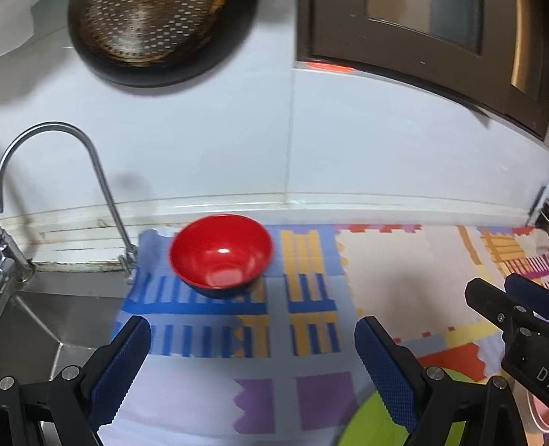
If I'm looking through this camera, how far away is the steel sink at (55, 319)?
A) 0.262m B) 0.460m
A) 0.262m
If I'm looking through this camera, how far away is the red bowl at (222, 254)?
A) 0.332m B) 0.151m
A) 0.332m
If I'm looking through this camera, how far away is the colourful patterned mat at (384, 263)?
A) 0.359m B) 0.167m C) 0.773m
A) 0.359m
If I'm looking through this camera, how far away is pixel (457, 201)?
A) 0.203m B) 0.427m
B) 0.427m
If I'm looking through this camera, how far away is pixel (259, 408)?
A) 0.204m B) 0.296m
A) 0.204m
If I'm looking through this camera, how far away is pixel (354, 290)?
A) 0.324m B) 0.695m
A) 0.324m
